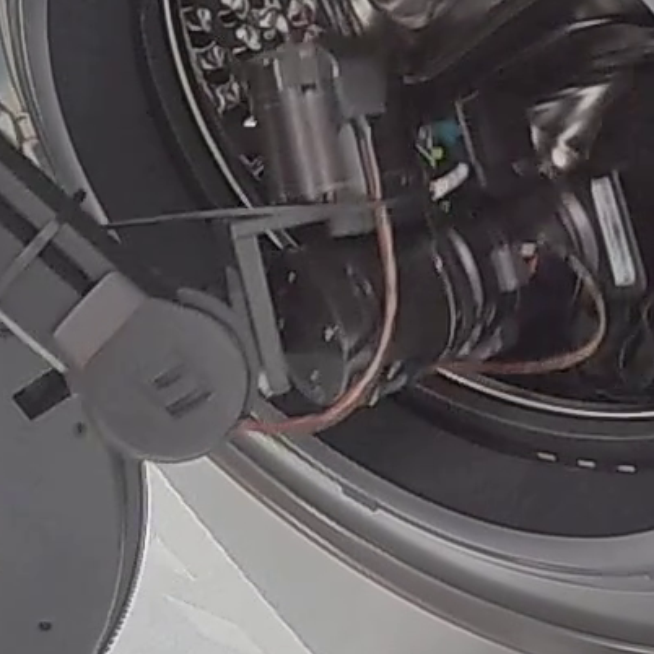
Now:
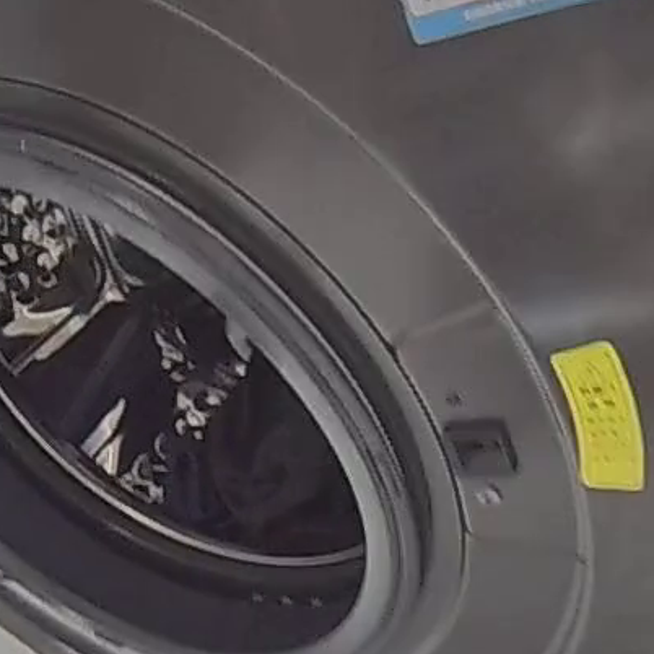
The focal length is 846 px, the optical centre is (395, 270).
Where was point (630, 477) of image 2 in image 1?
out of view
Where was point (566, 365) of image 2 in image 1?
out of view
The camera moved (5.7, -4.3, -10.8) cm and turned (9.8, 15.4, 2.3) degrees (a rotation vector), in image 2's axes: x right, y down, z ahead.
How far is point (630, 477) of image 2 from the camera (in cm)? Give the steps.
In image 1: out of view, so can't triangulate
Estimated depth ≈ 25.0 cm
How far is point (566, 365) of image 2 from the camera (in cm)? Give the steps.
In image 1: out of view, so can't triangulate
Estimated depth ≈ 23.7 cm
